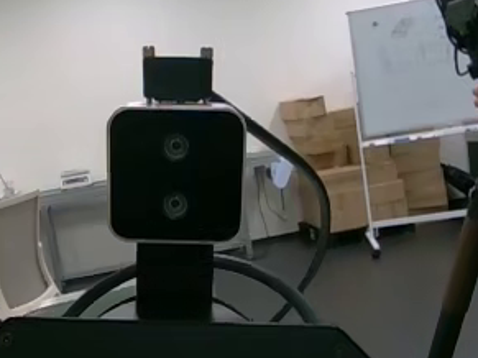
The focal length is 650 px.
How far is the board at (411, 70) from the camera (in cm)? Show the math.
Real span ~ 91.4 cm
Edges: (401, 2), (420, 131)
Span in the image = sqrt((420 - 401)**2 + (131 - 2)**2) = 130 px
Distance from the camera = focal length * real span / span in the image = 650 * 91.4 / 130 = 457.0 cm
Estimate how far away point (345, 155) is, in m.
5.138
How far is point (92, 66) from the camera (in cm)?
521.0
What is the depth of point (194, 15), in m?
5.266
